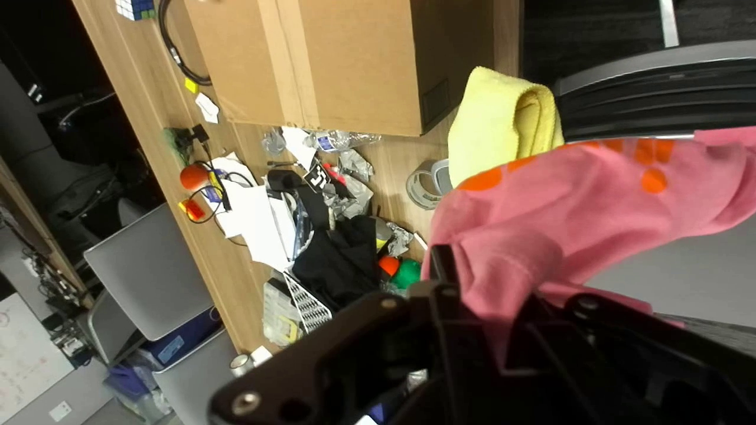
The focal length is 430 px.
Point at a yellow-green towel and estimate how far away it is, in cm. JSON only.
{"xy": [505, 130], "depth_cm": 35.3}
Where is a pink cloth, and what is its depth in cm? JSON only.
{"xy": [550, 217], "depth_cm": 15.3}
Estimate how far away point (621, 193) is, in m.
0.155
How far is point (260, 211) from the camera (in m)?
1.211
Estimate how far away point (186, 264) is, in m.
1.791
